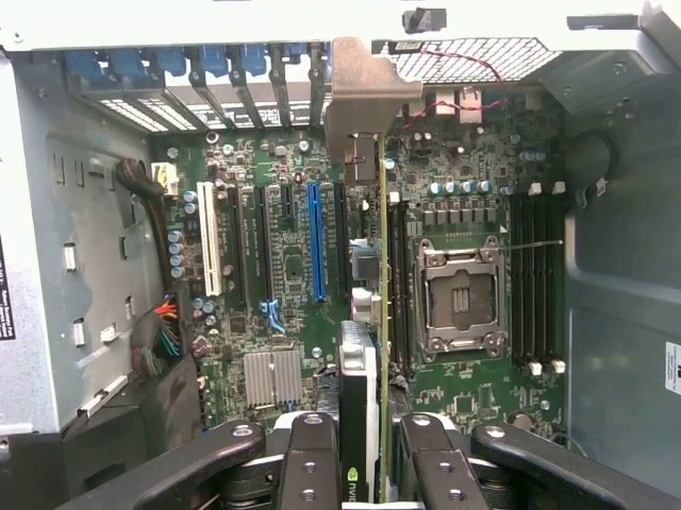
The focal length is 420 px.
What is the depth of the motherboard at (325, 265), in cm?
34.0
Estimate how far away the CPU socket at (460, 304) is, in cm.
34.9
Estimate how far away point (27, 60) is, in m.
0.181
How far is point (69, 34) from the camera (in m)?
0.168
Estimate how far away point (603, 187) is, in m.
0.302
